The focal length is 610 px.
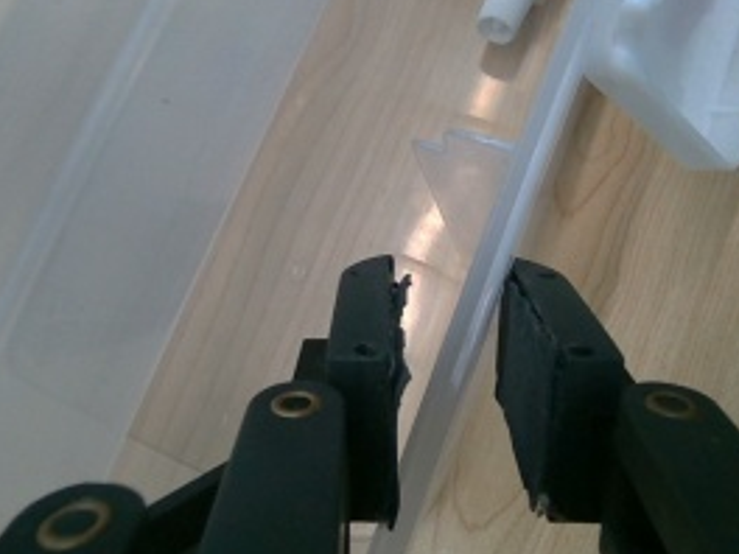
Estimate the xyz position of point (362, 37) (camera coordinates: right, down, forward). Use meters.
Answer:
(-0.002, -0.088, 0.222)

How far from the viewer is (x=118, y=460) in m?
0.210

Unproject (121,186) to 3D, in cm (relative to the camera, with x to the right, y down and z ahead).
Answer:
(-9.4, -3.5, 23.4)

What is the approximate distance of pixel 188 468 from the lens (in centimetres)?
20.2

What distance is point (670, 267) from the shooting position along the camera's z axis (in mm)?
180

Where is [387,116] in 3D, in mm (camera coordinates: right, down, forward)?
(6, -56, 213)

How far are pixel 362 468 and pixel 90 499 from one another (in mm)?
33

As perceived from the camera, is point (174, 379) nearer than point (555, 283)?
No

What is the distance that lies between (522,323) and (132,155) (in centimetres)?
19.1

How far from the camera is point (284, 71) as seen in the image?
22.7cm

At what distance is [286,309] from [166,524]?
14.2 cm

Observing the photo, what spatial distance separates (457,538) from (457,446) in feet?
0.086

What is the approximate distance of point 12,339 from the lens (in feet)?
0.759

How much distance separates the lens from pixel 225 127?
0.748 ft

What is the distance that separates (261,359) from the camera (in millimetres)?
205

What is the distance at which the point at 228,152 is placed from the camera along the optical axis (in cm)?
22.5

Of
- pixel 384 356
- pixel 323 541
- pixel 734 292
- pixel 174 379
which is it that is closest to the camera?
pixel 323 541

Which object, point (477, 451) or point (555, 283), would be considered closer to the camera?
point (555, 283)

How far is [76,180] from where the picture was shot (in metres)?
0.240

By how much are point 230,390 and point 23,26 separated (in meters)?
0.187

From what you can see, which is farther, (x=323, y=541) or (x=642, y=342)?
(x=642, y=342)

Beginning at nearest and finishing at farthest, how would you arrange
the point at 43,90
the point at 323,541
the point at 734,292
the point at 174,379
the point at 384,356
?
1. the point at 323,541
2. the point at 384,356
3. the point at 734,292
4. the point at 174,379
5. the point at 43,90

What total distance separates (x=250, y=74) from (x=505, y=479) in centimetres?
16.9
